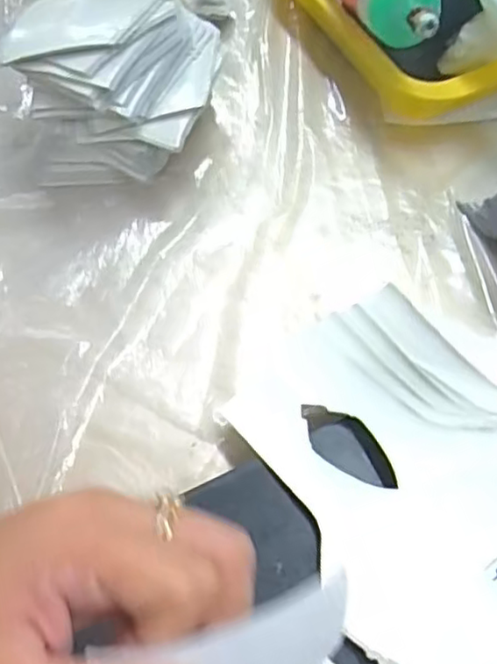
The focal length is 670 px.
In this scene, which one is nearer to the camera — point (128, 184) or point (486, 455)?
point (486, 455)

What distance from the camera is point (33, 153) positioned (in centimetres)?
47.8

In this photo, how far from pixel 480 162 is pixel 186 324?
246mm

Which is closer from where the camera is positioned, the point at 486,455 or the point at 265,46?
the point at 486,455

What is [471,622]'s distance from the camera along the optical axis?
29.4 cm

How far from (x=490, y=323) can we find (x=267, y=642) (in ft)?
0.937

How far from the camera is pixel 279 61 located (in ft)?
1.763

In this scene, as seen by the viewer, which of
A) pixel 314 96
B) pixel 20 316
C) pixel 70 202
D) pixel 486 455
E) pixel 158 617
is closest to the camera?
pixel 158 617

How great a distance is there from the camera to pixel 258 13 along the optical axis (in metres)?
0.564

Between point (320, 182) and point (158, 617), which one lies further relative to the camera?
point (320, 182)

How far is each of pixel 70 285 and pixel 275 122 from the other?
0.200 meters

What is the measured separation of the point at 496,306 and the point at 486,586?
18.4 centimetres

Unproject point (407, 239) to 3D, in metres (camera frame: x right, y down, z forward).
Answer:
(0.105, -0.062, 0.445)

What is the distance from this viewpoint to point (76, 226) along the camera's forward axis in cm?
44.8

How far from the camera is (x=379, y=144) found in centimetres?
49.5

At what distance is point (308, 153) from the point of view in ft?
1.567

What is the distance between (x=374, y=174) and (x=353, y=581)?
284 mm

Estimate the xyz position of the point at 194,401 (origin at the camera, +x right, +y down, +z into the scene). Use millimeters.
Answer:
(-32, 40, 386)

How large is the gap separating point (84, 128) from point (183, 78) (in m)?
0.074

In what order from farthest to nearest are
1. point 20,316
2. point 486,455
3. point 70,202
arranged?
1. point 70,202
2. point 20,316
3. point 486,455

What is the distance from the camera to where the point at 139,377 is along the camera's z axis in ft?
1.288

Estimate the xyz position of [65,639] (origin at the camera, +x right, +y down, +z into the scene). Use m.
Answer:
(-0.047, 0.079, 0.169)

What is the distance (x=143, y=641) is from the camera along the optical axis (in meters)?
0.167
